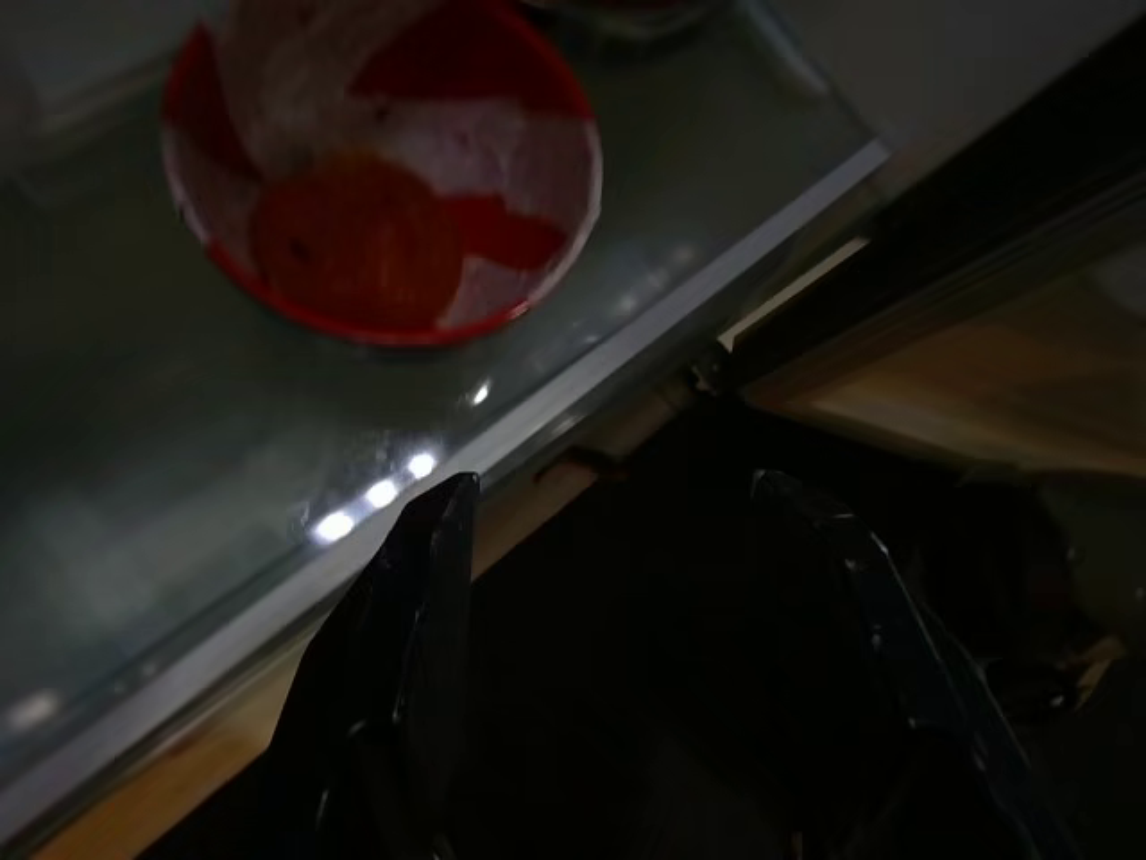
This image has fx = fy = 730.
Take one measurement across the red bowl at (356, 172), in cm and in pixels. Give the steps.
Actual size ~ 14.2 cm
Edge pixels: (167, 172), (600, 172)
Size in pixels = 600 - 167 = 433 px
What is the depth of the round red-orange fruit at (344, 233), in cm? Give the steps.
Actual size ~ 8.3 cm
Edge pixels: (262, 196), (457, 286)
Size in pixels = sqrt((457 - 262)**2 + (286 - 196)**2) = 215 px
Depth = focal length * actual size / size in pixels = 730 * 8.3 / 215 = 28.2 cm
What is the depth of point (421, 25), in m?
0.282
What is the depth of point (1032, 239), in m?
0.394
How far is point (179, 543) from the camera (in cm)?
27.4
